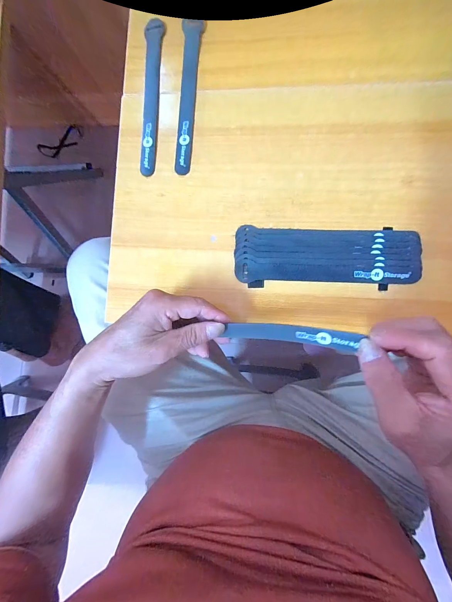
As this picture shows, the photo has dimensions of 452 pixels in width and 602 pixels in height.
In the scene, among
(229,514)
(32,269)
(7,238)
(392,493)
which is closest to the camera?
(229,514)

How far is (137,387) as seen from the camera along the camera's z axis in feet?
1.25

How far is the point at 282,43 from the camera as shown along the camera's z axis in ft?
1.07

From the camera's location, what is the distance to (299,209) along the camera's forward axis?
31.5 centimetres

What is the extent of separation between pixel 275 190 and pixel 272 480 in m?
0.32

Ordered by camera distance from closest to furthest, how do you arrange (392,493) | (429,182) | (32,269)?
(429,182), (392,493), (32,269)

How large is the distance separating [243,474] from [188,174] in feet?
1.15

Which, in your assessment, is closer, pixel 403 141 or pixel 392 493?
pixel 403 141

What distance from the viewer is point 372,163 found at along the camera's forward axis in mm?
306

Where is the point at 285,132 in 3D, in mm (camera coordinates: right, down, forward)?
(72, -204, 321)

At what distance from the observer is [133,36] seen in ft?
1.15

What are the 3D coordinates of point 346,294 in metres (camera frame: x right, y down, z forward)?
(0.138, -0.007, 0.303)

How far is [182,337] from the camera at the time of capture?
0.829ft

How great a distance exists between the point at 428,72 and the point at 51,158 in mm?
1072

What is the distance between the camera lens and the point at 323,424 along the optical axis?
0.39 m

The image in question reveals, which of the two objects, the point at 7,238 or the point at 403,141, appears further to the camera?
the point at 7,238

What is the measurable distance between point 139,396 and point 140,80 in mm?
427

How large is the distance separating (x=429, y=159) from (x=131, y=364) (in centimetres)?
38.5

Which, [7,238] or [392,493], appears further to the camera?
[7,238]

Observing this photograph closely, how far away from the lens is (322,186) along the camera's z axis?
314 millimetres

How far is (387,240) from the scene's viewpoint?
294 millimetres

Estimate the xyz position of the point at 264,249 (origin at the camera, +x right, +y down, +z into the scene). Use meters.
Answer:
(0.046, -0.060, 0.314)

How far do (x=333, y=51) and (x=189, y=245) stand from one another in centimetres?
28.8
